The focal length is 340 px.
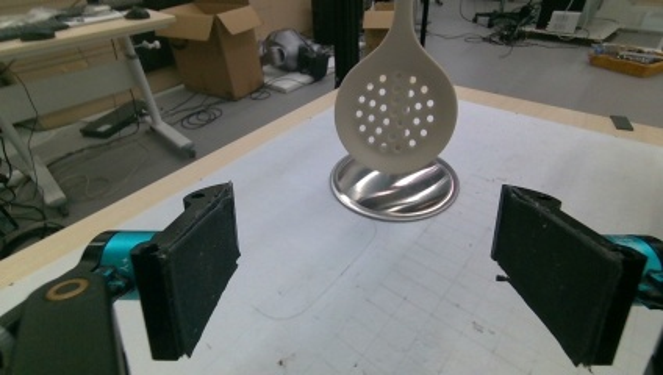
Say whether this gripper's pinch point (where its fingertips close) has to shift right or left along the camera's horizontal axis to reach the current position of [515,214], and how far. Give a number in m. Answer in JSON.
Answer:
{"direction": "right", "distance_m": 0.040}

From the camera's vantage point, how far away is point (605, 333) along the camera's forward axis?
6.4cm

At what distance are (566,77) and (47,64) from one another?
9.973 feet

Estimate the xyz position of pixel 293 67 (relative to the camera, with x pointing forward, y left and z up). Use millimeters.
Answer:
(2419, 275, 854)

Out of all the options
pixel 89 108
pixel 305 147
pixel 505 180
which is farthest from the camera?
pixel 89 108

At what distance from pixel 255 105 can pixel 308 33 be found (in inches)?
51.88

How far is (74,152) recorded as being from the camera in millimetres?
1765

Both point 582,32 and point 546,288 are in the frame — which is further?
point 582,32

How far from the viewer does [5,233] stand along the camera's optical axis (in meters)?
1.263

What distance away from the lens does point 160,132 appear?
1.771 m

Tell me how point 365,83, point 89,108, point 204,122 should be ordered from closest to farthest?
point 365,83 → point 204,122 → point 89,108

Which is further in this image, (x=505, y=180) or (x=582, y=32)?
(x=582, y=32)

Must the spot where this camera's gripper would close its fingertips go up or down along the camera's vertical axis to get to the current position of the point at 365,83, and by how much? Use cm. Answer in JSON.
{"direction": "up", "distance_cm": 8.7}

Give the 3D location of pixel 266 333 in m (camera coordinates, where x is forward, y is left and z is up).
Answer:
(0.257, 0.049, -0.111)

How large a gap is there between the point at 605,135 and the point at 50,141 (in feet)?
7.943

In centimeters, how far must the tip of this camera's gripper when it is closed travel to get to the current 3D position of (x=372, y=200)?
25.5

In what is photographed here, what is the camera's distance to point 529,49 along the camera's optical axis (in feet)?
9.119

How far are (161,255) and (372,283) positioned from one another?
24.6 cm

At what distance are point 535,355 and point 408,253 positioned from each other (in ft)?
0.392

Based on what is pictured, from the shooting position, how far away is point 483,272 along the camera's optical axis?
0.291 meters

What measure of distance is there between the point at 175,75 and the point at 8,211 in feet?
4.451

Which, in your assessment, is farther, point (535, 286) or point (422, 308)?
point (422, 308)

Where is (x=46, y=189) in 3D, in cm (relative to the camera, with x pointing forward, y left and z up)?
(142.0, 120.5, -1.0)

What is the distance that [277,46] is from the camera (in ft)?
7.803

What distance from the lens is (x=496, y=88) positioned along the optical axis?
2168mm

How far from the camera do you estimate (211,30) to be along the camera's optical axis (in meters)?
1.946

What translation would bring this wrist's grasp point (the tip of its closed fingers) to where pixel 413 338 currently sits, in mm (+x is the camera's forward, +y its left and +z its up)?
(135, -50, -103)
